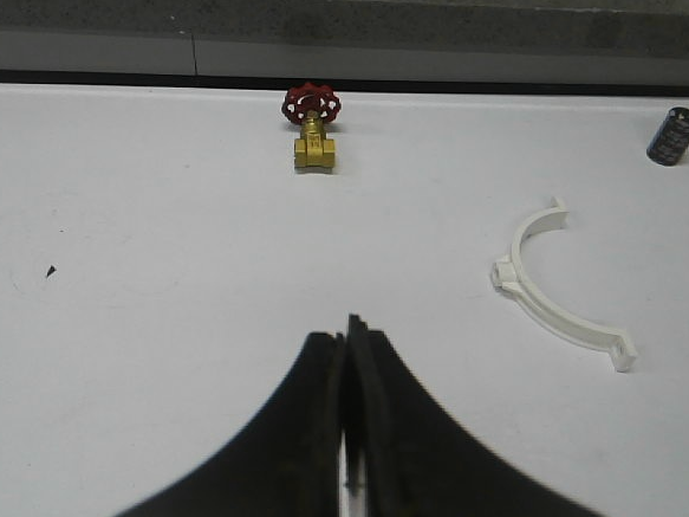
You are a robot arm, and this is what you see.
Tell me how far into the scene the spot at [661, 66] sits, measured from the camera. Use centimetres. 59.6 cm
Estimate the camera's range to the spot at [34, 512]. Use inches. 11.9 in
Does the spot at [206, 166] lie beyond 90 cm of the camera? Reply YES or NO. NO
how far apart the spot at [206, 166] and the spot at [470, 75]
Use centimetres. 28.4 cm
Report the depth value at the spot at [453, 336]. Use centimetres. 39.4 cm
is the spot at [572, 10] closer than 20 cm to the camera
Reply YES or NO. NO
